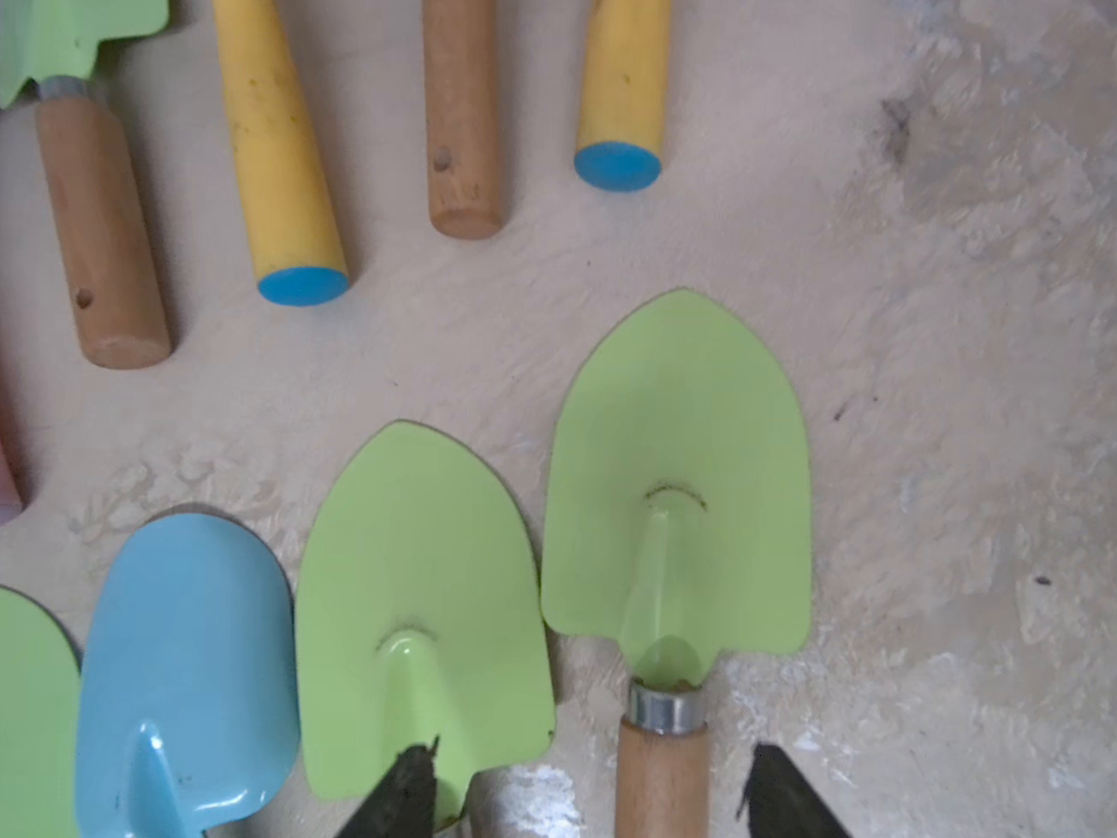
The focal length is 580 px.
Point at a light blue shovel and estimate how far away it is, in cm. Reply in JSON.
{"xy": [188, 717], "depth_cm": 15.8}
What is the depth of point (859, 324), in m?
0.168
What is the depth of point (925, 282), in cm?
16.7
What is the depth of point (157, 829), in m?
0.156
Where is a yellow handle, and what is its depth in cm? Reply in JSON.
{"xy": [297, 250], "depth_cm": 16.7}
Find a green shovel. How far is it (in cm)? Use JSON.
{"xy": [680, 543], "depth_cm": 14.9}
